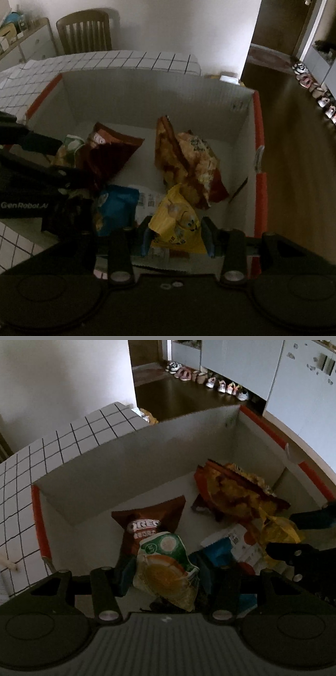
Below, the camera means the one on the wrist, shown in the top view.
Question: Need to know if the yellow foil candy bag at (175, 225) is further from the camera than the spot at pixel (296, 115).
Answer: no

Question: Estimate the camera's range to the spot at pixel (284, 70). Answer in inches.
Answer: 71.2 inches

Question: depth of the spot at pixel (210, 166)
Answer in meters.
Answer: 0.185 meters

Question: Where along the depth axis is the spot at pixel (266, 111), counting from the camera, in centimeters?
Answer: 142.3 centimeters

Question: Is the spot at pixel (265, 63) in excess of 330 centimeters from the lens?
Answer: no

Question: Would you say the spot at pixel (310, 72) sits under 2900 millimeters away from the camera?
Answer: yes

